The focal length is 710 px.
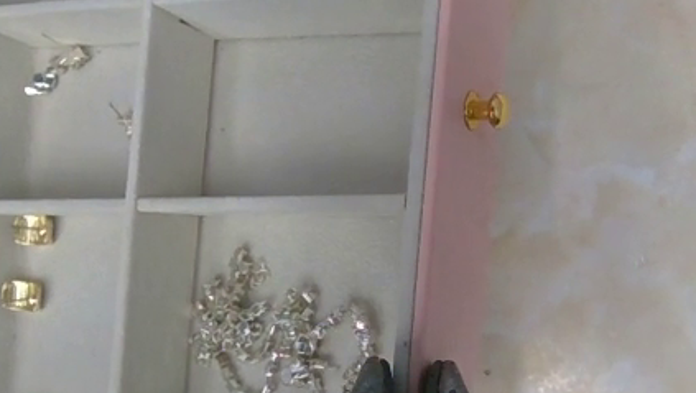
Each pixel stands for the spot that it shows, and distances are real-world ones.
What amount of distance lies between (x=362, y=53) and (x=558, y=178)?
0.07 metres

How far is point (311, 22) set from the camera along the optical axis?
19.3 cm

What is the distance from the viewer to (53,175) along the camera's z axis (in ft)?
0.78

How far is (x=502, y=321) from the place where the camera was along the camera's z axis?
221 millimetres

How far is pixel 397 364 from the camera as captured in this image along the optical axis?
13.4cm

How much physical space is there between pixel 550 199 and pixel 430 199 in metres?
0.09

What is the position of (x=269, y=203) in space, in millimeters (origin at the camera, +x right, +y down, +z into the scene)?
(-19, 2, 181)

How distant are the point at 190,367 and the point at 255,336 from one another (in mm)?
24

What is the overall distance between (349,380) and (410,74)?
83mm

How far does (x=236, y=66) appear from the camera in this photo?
21.3 cm

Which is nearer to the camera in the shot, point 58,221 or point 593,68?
point 593,68

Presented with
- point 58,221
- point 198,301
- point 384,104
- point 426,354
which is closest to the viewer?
point 426,354

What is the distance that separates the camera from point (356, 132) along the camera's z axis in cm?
19.4

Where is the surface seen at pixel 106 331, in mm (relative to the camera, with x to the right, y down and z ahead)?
(-72, 41, 221)

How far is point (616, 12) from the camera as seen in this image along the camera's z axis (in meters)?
0.20

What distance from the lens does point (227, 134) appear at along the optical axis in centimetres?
21.2

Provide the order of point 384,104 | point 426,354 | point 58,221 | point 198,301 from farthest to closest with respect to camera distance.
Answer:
point 58,221
point 198,301
point 384,104
point 426,354

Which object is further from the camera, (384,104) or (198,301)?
(198,301)

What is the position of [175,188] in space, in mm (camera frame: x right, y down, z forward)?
(-47, -2, 205)

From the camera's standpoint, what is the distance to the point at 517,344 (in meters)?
0.22

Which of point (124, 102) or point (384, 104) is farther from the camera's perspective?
point (124, 102)

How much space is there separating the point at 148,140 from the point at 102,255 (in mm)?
49

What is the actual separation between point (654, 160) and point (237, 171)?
0.395ft
